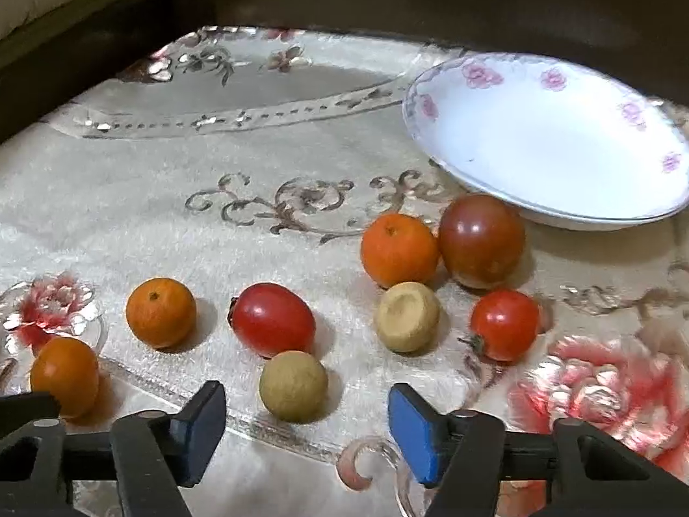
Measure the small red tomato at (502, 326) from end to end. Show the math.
True size ≈ 3.1 cm
Endpoints: (481, 357), (525, 294)
Size in the image = √((525 - 481)² + (357 - 294)²) = 77 px
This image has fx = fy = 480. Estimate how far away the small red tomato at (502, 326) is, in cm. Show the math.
Distance from the camera = focal length × true size / size in the image = 480 × 3.1 / 77 = 19.3 cm
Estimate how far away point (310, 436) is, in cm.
17.8
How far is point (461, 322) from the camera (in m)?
0.206
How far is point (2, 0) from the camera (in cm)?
27.1
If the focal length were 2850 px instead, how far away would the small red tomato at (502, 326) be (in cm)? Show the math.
Distance from the camera = focal length × true size / size in the image = 2850 × 3.1 / 77 = 114.7 cm
